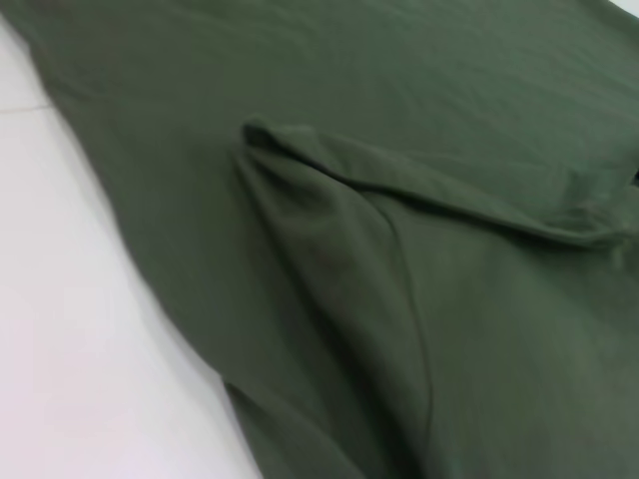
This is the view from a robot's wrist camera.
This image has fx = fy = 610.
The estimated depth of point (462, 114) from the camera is 39.6 cm.
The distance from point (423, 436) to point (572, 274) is 13.7 cm.
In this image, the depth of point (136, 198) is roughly 27.7 cm.
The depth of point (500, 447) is 23.9 cm.
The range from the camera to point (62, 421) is 20.6 cm.
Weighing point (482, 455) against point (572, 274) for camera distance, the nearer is point (482, 455).
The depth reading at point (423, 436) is 23.2 cm.
